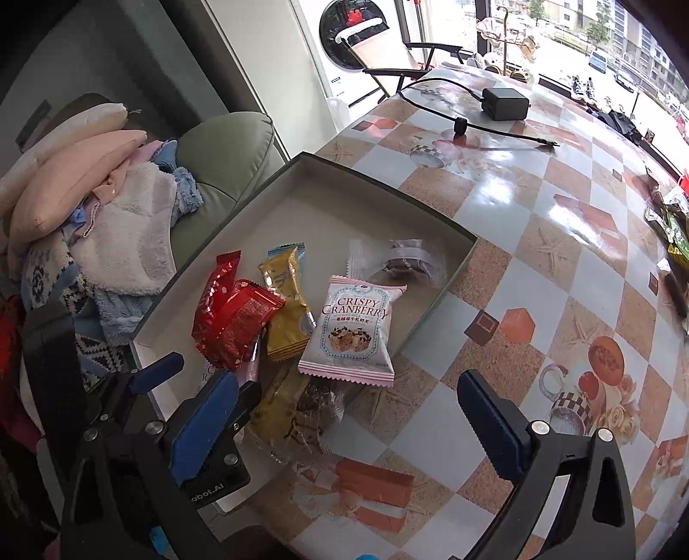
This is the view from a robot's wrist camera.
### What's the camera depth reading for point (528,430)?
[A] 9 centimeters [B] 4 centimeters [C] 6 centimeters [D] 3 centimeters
C

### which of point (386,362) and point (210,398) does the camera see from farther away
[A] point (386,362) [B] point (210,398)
A

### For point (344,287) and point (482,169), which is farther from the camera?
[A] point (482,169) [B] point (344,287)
A

